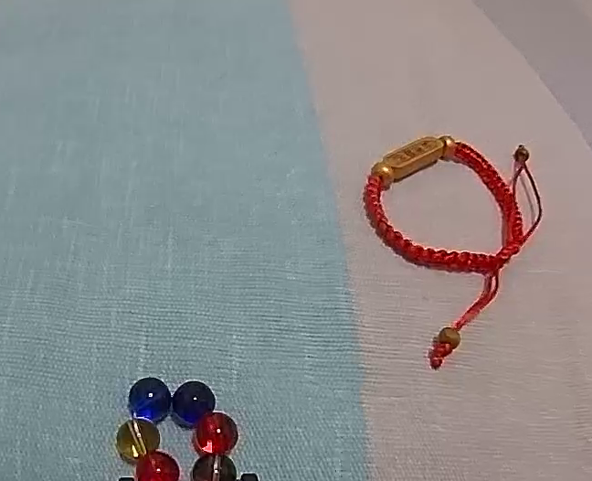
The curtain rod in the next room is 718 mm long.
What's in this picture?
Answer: A red braided cord bracelet with a gold-colored bar and part of a multicolored glassy bead bracelet lie on a light blue and pale pinkish fabric.
Q: distance between the bedsheet at pixel (80, 204) and pixel (208, 167)?
Answer: 4.3 centimeters
Find the distance between pixel (208, 167) and the camera.
Answer: 18.0 centimeters
Along the optical axis, what's the offset from pixel (214, 193) to pixel (559, 124)?
Answer: 9.5 centimeters
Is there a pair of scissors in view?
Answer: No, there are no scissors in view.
How far back from the lens is the bedsheet at pixel (80, 204)?
Answer: 15.9 centimeters
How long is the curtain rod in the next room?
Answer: 718 mm
